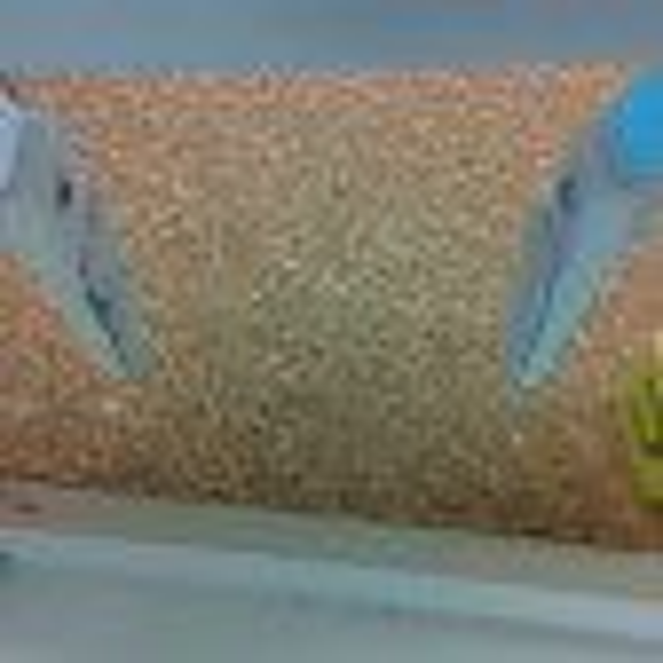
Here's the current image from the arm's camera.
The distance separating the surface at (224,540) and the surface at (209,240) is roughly four inches.
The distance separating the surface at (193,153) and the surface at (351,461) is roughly five inches.
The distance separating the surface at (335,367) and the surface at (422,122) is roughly four inches.
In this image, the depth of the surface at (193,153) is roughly twelve inches.
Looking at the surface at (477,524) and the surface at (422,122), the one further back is the surface at (422,122).
